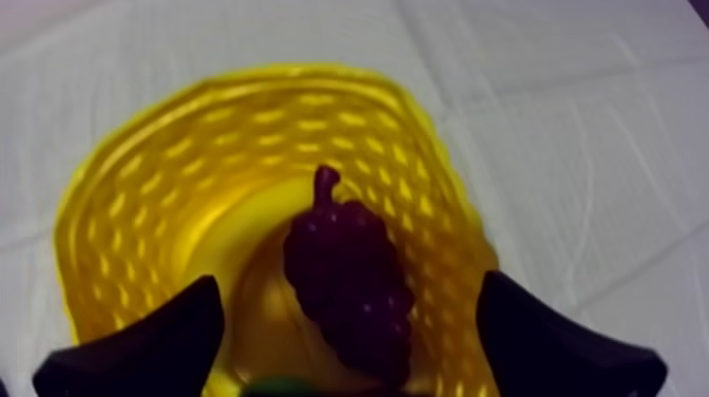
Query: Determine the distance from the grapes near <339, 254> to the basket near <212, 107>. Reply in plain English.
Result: As the crow flies, the grapes near <339, 254> to the basket near <212, 107> is 10.1 centimetres.
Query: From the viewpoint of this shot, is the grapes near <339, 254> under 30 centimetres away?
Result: yes
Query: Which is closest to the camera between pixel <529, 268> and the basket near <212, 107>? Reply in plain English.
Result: Of pixel <529, 268> and the basket near <212, 107>, nearest the camera position is the basket near <212, 107>.
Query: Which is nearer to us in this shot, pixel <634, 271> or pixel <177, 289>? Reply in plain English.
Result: Comparing pixel <634, 271> and pixel <177, 289>, the smaller distance from the camera belongs to pixel <177, 289>.
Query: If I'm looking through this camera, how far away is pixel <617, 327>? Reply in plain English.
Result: The picture puts pixel <617, 327> at a depth of 26.7 centimetres.
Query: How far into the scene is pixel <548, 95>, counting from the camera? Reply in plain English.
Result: Measured from the camera, pixel <548, 95> is 32.5 centimetres away.
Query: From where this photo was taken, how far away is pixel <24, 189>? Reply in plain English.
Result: Looking through the camera, pixel <24, 189> is about 25.5 centimetres away.
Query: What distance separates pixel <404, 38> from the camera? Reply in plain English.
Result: From the viewpoint of this photo, pixel <404, 38> is 32.6 centimetres away.
